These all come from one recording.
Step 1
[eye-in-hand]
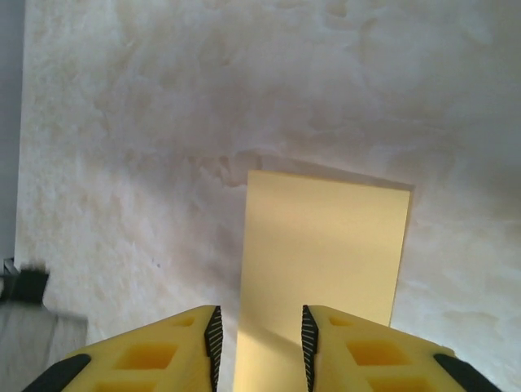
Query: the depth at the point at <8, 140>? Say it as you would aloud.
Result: fifty-seven centimetres
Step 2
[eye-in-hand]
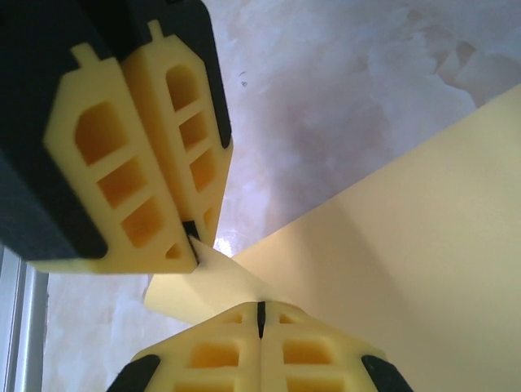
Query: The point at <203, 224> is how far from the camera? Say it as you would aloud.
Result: nine centimetres
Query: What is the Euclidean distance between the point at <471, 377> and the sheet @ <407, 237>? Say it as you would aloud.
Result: five centimetres
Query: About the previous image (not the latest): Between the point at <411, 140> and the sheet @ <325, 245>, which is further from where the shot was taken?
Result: the sheet @ <325, 245>
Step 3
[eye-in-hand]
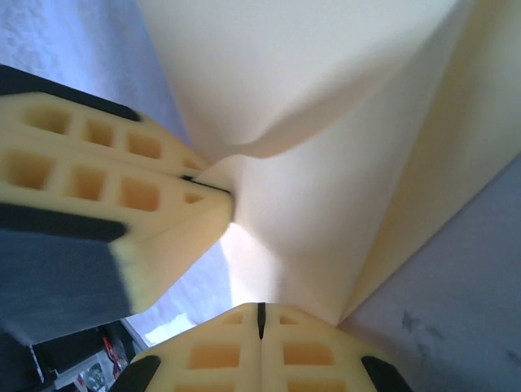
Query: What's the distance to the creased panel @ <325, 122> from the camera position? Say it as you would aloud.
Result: seven centimetres
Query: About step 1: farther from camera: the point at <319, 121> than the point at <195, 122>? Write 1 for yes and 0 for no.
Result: 0
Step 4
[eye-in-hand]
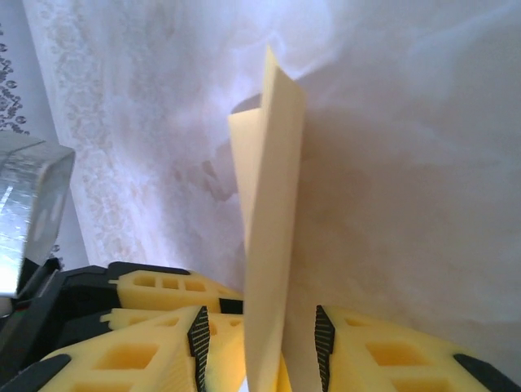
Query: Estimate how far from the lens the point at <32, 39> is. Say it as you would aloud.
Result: fifty-one centimetres
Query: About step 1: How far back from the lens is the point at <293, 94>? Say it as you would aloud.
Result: nineteen centimetres
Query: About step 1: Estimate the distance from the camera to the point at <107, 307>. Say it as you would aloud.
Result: thirty-five centimetres
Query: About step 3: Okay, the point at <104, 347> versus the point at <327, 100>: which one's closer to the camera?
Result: the point at <327, 100>
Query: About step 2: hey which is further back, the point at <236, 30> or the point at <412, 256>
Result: the point at <236, 30>
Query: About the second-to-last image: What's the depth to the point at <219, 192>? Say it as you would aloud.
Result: nine centimetres
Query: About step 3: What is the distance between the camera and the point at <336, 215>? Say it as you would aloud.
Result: seven centimetres
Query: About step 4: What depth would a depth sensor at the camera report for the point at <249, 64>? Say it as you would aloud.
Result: twelve centimetres
